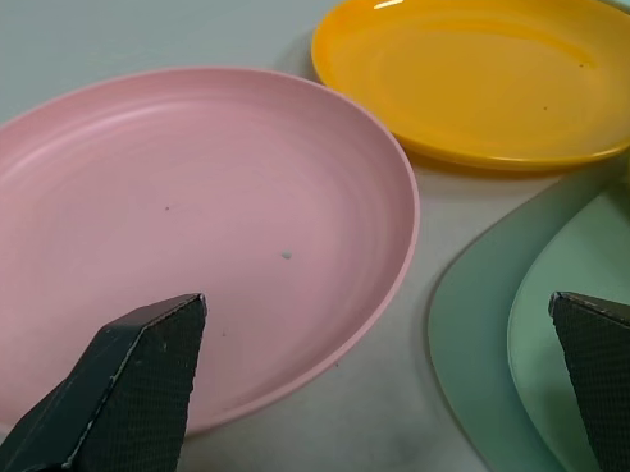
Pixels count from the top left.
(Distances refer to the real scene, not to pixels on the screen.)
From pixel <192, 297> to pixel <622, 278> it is 16.9 centimetres.
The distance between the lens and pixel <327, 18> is 30.8 centimetres.
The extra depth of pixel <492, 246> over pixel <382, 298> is 4.0 centimetres.
